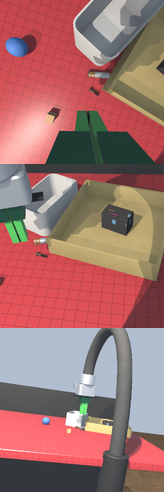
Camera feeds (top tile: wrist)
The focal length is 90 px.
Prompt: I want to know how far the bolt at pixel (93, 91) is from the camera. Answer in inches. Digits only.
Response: 8.2

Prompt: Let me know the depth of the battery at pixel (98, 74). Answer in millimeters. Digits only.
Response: 202

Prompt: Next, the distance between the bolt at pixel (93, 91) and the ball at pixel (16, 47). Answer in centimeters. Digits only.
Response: 18.6

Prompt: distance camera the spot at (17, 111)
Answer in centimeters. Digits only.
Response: 21.3

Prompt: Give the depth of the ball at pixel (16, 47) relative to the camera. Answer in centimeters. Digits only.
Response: 17.4

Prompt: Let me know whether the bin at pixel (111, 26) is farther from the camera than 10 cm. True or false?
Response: true

